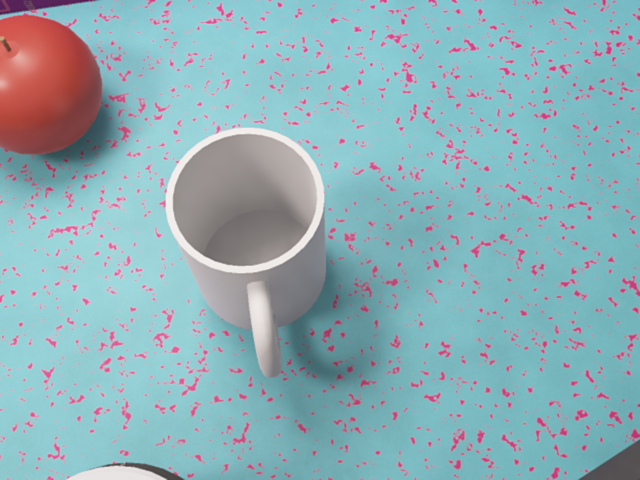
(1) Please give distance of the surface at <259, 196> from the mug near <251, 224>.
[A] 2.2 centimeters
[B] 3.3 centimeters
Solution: A
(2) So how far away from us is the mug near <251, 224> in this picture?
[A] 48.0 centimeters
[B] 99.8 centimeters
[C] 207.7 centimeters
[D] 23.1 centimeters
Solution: A
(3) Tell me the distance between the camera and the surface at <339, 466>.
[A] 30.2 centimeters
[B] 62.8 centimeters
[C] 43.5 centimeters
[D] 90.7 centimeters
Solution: C
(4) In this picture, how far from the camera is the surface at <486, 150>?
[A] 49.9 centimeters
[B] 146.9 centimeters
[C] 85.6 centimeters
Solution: A
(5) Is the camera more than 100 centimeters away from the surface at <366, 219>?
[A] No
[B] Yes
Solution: A
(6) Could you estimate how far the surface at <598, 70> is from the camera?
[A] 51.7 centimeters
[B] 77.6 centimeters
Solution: A
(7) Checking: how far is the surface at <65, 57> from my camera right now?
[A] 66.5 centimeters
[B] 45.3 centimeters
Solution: B
